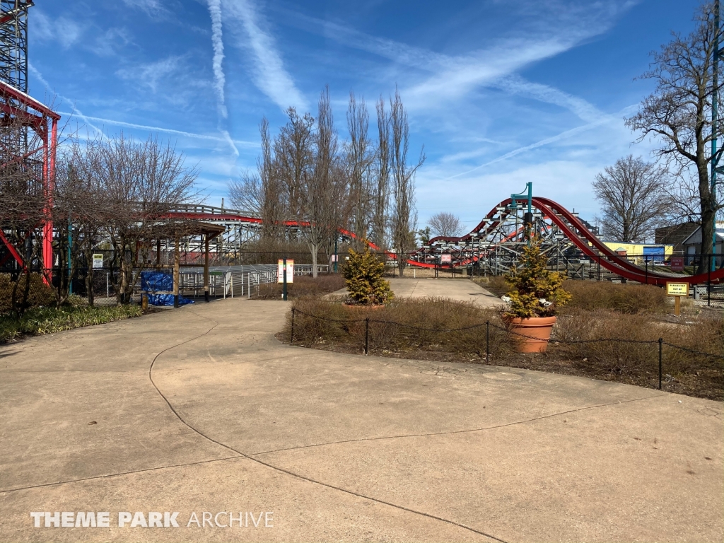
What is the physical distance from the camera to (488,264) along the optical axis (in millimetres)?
37969

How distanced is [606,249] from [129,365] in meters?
28.5

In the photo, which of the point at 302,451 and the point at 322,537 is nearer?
the point at 322,537

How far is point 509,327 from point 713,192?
2107 centimetres

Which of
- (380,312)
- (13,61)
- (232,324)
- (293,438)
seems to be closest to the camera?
(293,438)

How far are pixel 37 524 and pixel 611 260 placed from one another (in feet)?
97.3

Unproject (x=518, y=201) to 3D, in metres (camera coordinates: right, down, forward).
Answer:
(12.06, -5.42, 35.84)

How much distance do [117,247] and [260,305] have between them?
473cm

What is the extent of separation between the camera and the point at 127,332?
1019 centimetres

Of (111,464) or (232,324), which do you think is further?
(232,324)

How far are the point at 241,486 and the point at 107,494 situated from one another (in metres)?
0.91

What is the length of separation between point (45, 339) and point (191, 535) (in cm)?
838

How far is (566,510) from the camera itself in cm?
310

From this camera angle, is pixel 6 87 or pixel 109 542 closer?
pixel 109 542

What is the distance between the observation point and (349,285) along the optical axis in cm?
1075

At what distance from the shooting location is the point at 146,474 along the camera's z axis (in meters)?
3.57

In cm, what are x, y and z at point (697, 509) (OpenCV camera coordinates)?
(225, 159, 312)

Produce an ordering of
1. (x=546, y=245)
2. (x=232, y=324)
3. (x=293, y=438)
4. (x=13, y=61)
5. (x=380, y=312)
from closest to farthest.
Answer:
1. (x=293, y=438)
2. (x=380, y=312)
3. (x=232, y=324)
4. (x=13, y=61)
5. (x=546, y=245)

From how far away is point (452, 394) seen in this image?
5676mm

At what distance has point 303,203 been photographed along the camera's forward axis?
1118 inches

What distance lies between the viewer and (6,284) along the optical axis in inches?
472

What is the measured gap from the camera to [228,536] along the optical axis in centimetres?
280

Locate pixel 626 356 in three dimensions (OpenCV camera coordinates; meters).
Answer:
(3.77, 1.21, 6.63)
